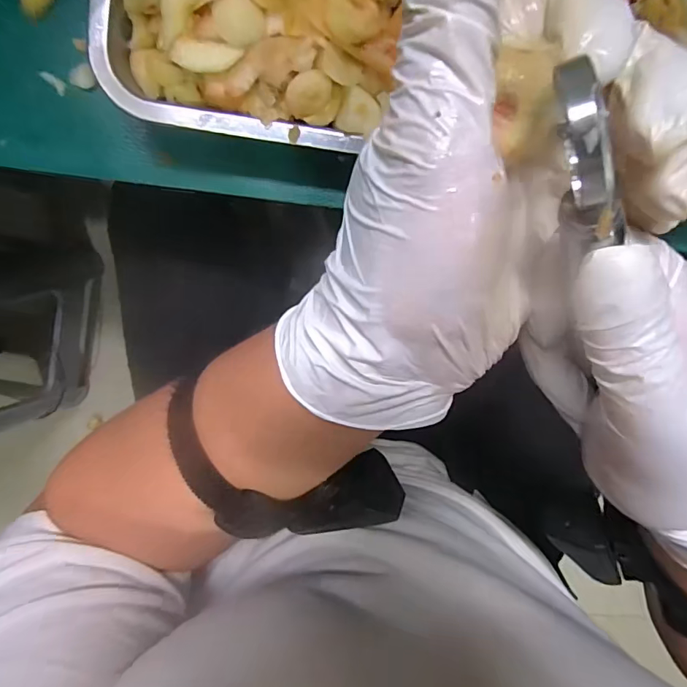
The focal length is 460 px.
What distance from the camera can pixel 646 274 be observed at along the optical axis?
0.118m

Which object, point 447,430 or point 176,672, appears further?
point 447,430

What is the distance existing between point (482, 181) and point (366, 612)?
212 millimetres

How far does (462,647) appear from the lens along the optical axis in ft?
0.740

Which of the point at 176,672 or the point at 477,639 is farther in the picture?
the point at 477,639

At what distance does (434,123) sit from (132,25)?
27.3 centimetres

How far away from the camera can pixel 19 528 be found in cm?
24.9

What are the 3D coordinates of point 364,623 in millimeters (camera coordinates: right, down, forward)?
(10, 130, 228)

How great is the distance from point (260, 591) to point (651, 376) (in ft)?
0.626

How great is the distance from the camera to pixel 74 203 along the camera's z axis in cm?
87.9

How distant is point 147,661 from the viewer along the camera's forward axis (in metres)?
0.190

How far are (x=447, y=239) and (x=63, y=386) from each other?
1040 mm

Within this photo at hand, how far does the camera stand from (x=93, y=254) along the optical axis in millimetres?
947

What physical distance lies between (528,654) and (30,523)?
258 millimetres

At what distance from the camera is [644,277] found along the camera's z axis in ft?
0.388

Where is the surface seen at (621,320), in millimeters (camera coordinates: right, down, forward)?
(73, -7, 122)

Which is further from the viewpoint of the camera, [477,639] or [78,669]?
[477,639]

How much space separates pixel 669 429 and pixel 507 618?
0.160 meters

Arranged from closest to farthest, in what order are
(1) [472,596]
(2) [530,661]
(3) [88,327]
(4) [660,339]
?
(4) [660,339]
(2) [530,661]
(1) [472,596]
(3) [88,327]

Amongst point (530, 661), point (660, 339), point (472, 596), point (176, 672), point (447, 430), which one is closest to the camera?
point (660, 339)

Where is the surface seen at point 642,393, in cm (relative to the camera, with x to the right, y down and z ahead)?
(8.2, 1.3, 12.9)

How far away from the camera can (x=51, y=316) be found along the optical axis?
87.0cm

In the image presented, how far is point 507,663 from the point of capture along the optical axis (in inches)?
8.78
